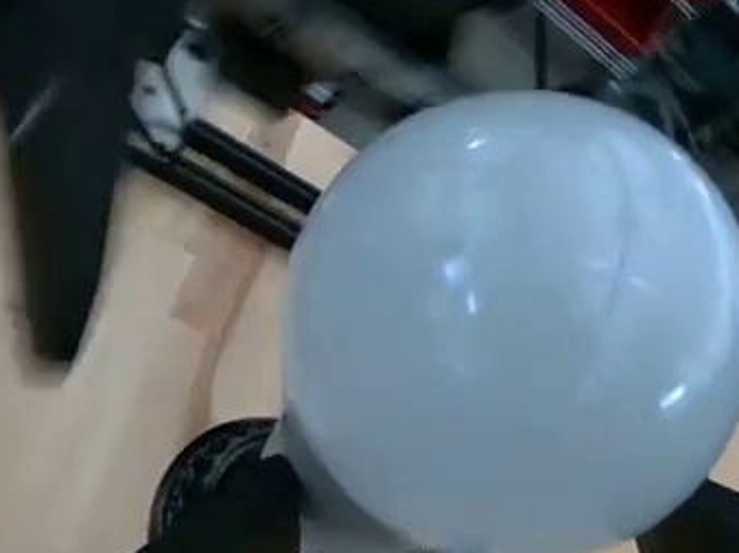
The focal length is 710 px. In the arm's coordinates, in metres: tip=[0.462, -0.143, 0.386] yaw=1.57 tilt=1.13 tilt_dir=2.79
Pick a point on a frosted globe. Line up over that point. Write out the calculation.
Frosted globe: at (521, 326)
Spot straight below the gripper: (465, 484)
Gap right in the picture: about -0.021 m (measured in the arm's xy plane; from this camera angle, the point appears right of the landing spot)
Gap up in the picture: about -0.001 m
Picture right, in the arm's axes = (cos(yaw), sin(yaw)) = (cos(1.57), sin(1.57)) = (0.001, 1.000)
Picture up, in the arm's axes = (-sin(yaw), cos(yaw)) = (-1.000, 0.001)
Move = gap right * picture right + gap up * picture up = -0.021 * (0.001, 1.000) + (-0.001) * (-1.000, 0.001) = (0.001, -0.021) m
Goal = tip + move = (0.462, -0.143) + (0.001, -0.021) = (0.463, -0.164) m
Distance to move = sqrt(0.001^2 + (-0.021)^2) = 0.021 m
Lined up before moving (within 0.02 m)? 0.021 >= 0.02, so no
